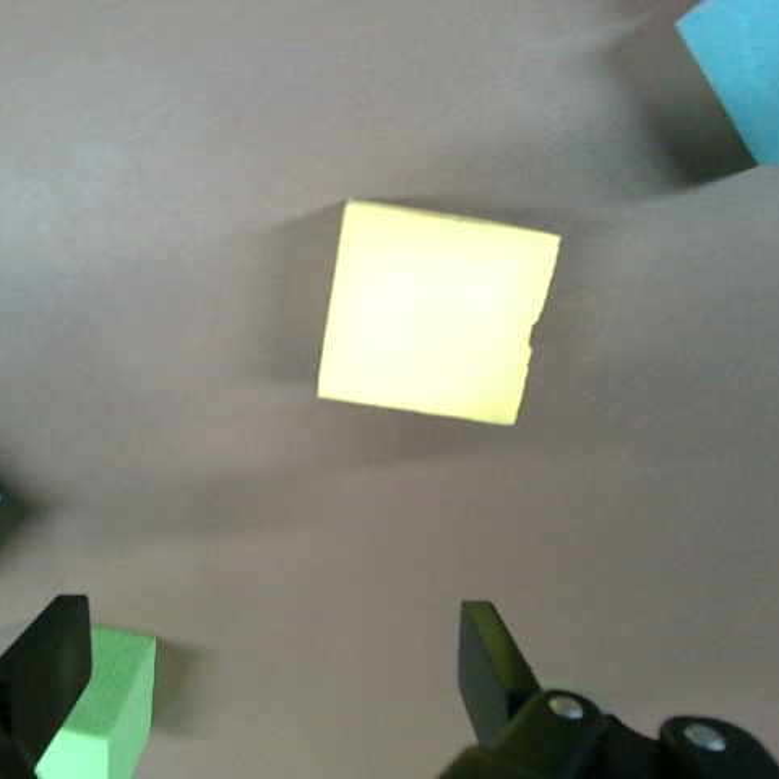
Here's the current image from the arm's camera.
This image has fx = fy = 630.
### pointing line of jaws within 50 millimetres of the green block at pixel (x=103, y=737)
No.

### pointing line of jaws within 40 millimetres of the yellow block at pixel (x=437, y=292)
No.

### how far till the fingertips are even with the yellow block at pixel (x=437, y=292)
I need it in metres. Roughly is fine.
Estimated 0.03 metres.

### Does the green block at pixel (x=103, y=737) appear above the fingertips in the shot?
No.

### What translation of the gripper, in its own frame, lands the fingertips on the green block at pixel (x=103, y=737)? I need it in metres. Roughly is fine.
Go 0.08 metres left, 0.08 metres down and 0.08 metres forward.

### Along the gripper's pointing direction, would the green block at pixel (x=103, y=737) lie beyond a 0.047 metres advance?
Yes.

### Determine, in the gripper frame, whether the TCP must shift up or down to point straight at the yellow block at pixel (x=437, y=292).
Go up.

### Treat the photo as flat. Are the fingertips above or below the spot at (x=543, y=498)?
In the photo, the fingertips are below the spot at (x=543, y=498).

